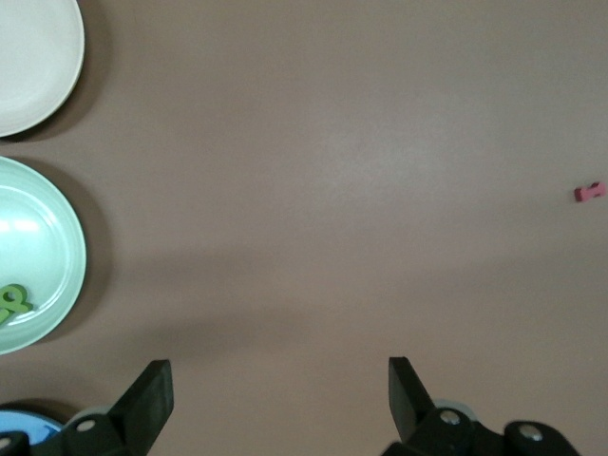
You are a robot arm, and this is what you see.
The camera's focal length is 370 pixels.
Prompt: The surface at column 423, row 414 closer than the surface at column 103, row 130?
(a) No
(b) Yes
Response: (b)

Prompt: How much distance separates the camera from the surface at column 439, row 191?
(a) 23 cm
(b) 42 cm
(c) 77 cm
Response: (b)

Prompt: If I drew a straight line from the surface at column 439, row 191 to the surface at column 221, row 85, how long would it be?
(a) 51 cm
(b) 27 cm
Response: (b)

Prompt: From where this photo was taken, how far away is the surface at column 248, row 259?
(a) 23 cm
(b) 40 cm
(c) 13 cm
Response: (b)

Prompt: Need depth of the surface at column 221, row 85 from the camera.
(a) 39 cm
(b) 16 cm
(c) 25 cm
(d) 11 cm
Response: (a)

Prompt: How far off is the surface at column 103, row 130 from the surface at column 423, row 414?
(a) 64 cm
(b) 40 cm
Response: (b)

